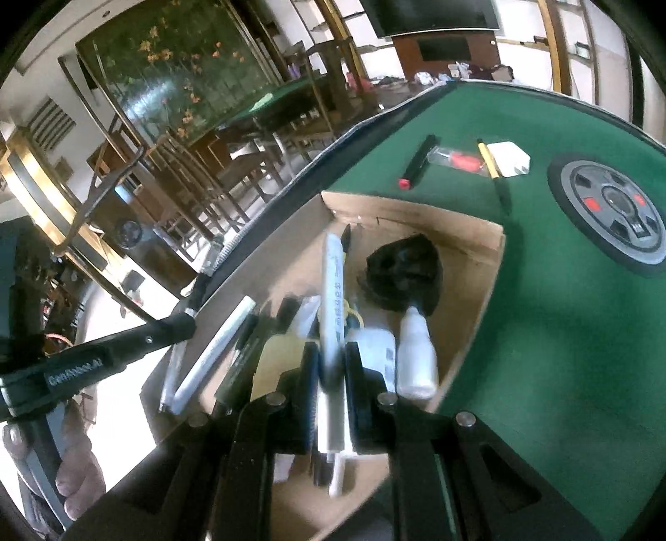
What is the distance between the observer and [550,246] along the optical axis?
16.8 centimetres

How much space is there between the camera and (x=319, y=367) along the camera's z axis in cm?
11.5

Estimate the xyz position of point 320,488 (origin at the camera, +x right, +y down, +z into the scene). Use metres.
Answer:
(-0.006, 0.132, 0.124)

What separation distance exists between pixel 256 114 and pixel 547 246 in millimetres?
1670

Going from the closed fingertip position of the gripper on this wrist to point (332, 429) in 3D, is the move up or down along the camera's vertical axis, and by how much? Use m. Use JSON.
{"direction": "down", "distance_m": 0.028}

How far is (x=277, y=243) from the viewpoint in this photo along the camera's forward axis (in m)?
0.261

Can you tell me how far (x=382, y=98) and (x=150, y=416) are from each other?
2514mm

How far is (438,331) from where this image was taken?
0.169 metres

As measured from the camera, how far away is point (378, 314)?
194mm

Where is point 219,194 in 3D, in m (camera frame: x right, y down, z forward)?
(-0.720, -0.563, 1.495)

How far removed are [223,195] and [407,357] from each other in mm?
1630

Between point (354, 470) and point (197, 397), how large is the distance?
157 millimetres

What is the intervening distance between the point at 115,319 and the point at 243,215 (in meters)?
1.934

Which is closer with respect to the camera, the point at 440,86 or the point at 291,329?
the point at 291,329

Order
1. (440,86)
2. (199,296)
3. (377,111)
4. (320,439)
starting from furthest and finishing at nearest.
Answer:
(377,111)
(440,86)
(199,296)
(320,439)

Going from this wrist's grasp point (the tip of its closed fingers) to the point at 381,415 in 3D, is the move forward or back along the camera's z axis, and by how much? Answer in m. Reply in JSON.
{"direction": "back", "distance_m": 0.055}

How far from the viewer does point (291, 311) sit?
212 mm

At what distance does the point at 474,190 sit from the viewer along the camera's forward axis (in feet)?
0.793

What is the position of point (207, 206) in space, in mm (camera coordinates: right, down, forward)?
(-933, -572, 1737)

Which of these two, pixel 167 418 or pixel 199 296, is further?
pixel 199 296

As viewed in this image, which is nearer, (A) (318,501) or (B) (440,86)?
(A) (318,501)

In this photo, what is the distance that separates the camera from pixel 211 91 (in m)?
2.050

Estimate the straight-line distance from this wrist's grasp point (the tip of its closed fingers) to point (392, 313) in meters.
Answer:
0.077

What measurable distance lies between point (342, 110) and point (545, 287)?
146.7 centimetres

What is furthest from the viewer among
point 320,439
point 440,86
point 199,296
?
point 440,86

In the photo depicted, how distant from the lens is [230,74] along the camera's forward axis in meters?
2.071

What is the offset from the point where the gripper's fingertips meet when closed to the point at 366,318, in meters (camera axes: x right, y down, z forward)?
(0.026, -0.008, 0.066)
